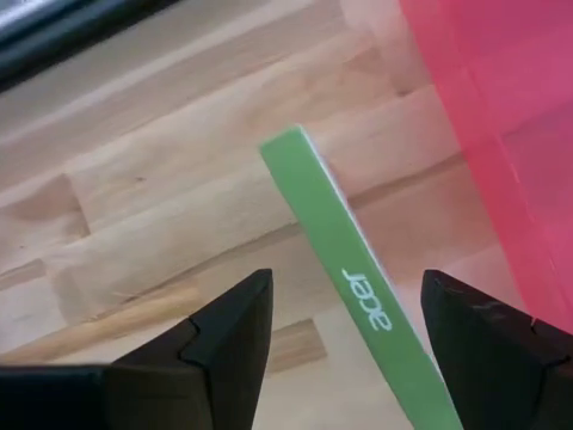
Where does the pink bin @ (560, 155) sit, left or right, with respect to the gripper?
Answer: right
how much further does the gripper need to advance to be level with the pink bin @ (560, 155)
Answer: around 9.5 cm
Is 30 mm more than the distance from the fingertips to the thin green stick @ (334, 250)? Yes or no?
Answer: yes
